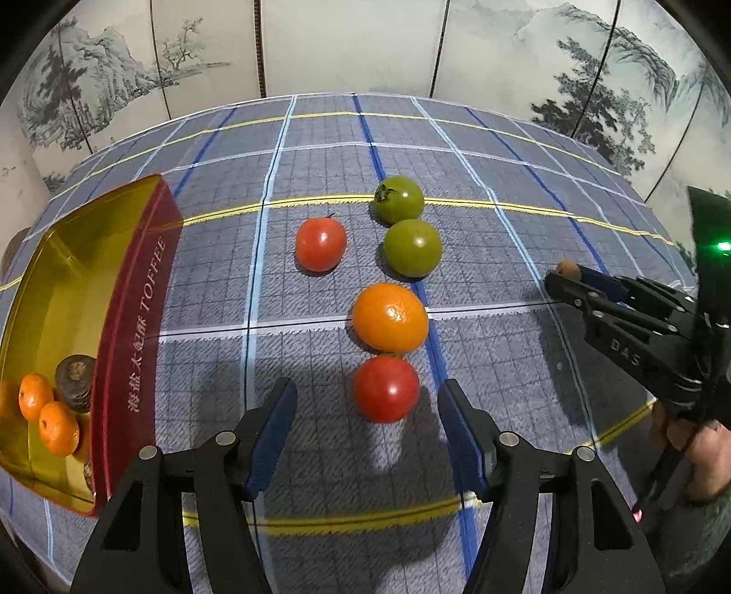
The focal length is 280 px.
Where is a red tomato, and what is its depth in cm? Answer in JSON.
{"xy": [384, 384], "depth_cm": 11.5}
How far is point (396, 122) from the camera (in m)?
0.32
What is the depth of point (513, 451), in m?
0.07
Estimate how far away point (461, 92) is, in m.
0.62
